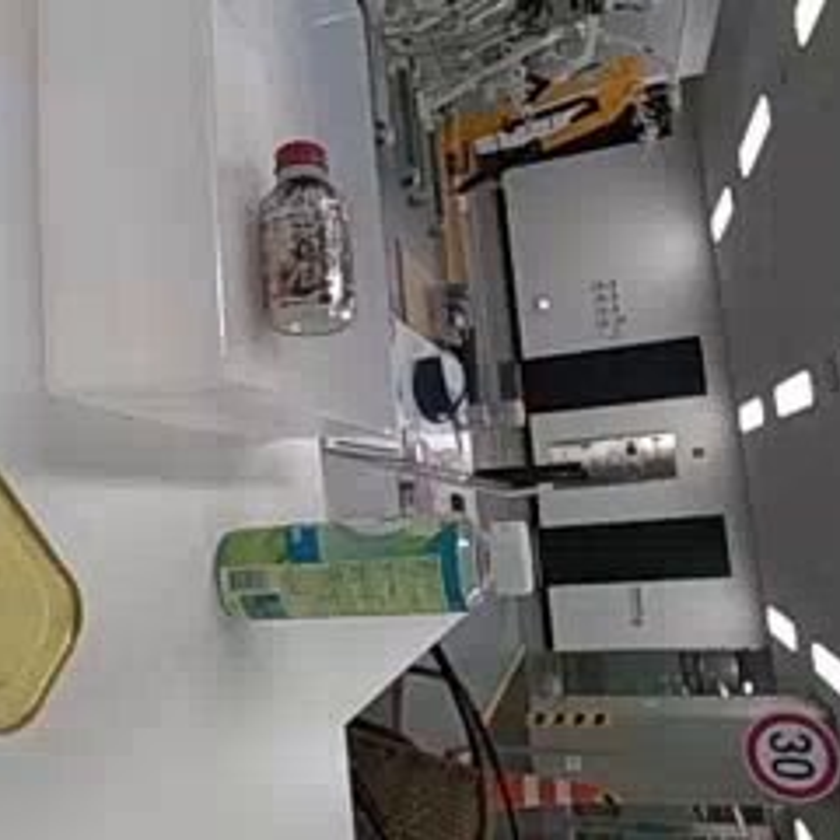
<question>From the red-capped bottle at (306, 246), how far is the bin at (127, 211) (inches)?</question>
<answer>7.5 in</answer>
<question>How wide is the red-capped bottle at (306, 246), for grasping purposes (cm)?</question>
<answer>My estimate is 6.3 cm.</answer>
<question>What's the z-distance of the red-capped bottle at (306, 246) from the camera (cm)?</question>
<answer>The camera is 50.9 cm from the red-capped bottle at (306, 246).</answer>
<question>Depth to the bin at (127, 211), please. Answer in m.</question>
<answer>That's 0.333 m.</answer>
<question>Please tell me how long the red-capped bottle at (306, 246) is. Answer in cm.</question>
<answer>13.7 cm, roughly.</answer>
